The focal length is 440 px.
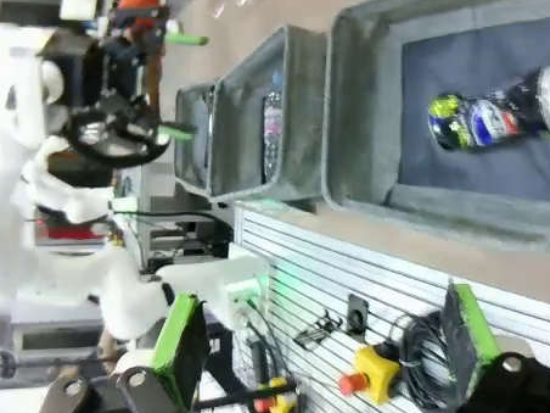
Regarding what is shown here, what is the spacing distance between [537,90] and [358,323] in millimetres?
579

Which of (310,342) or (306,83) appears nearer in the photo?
(306,83)

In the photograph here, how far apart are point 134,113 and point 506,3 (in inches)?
15.01

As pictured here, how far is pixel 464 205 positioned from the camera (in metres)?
0.408

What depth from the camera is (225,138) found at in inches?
31.94

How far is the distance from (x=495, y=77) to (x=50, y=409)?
41.9 centimetres

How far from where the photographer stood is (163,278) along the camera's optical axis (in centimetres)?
108.3

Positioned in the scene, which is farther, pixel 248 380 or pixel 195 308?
pixel 248 380

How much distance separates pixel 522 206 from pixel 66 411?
37.5 centimetres

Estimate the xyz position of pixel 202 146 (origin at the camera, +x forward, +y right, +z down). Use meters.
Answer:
(1.061, -0.177, -0.144)

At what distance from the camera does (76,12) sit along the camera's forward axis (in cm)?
452.9

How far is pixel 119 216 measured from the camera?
8.341 feet

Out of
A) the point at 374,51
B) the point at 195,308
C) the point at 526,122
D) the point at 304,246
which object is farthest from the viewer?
the point at 304,246

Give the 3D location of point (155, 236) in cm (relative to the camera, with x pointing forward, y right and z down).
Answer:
(287.1, -79.9, 20.6)

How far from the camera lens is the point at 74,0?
14.695 ft

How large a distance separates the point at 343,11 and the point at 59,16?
5.821 meters

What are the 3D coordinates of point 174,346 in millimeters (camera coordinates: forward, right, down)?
(114, -28, 38)

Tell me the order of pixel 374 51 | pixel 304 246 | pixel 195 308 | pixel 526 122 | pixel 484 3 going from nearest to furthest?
pixel 195 308 → pixel 526 122 → pixel 484 3 → pixel 374 51 → pixel 304 246

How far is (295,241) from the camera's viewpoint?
3.216ft

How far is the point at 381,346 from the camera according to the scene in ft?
2.279

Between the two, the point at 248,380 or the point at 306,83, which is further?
the point at 248,380

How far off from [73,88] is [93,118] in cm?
5.0

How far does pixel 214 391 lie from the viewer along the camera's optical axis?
1.179m
